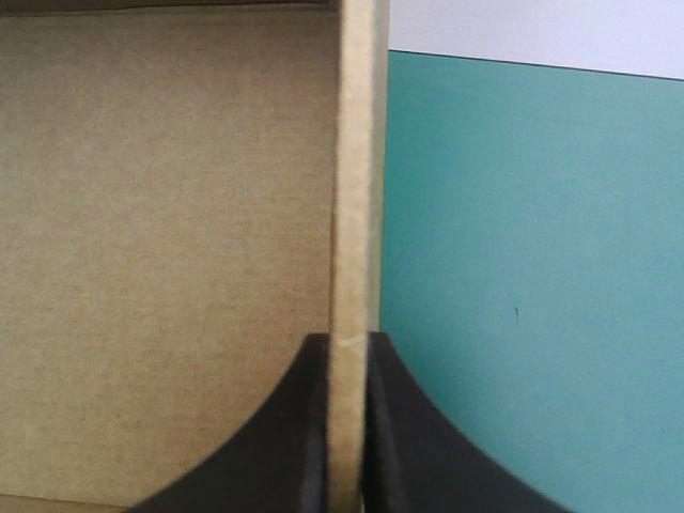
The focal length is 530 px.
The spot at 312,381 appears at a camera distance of 95 mm.
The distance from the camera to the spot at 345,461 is 84 mm.
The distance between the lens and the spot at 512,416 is 337 mm.
